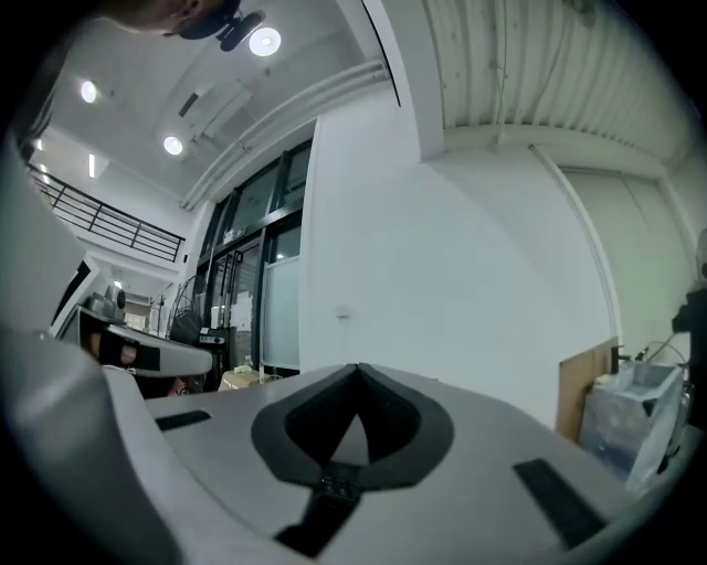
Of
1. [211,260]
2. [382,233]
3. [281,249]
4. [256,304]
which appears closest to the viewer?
[382,233]

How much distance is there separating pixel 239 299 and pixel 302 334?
1.567 meters

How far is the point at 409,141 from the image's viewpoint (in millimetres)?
1264

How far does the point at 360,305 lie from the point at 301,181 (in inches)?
94.36

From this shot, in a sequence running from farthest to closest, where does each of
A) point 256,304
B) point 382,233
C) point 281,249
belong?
point 281,249 → point 256,304 → point 382,233

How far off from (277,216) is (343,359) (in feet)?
6.507

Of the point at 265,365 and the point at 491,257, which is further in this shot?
the point at 265,365

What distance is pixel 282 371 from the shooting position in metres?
1.587

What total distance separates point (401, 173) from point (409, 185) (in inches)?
6.24

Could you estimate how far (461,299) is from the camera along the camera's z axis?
852mm

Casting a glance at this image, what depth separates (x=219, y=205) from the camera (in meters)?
3.511

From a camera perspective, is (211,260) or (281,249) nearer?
(281,249)

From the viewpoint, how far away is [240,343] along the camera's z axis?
1.886m

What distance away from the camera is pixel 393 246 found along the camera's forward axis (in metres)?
1.081

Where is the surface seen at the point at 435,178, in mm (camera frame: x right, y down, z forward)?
(603, -790, 1081)

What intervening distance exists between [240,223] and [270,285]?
1.917 meters

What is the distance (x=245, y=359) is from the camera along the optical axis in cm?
145.9

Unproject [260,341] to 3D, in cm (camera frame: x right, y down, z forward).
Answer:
(-113.0, 70.3, 173.7)

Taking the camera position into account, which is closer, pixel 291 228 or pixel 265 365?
pixel 265 365

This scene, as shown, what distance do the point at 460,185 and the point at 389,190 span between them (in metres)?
0.534

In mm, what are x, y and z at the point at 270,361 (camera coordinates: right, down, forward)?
(-975, 901, 1655)

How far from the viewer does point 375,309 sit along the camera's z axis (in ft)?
3.376

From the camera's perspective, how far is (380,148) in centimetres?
136.2
